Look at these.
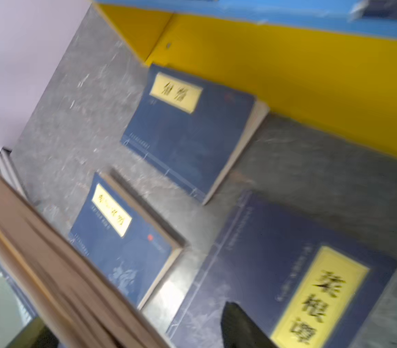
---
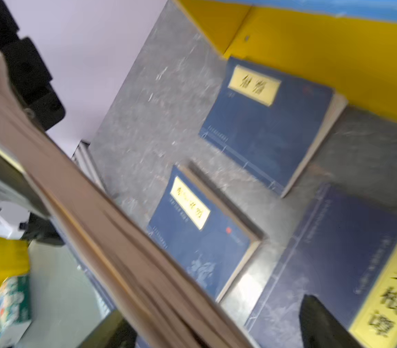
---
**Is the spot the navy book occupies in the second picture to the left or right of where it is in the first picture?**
Right.

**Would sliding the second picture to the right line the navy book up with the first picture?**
No.

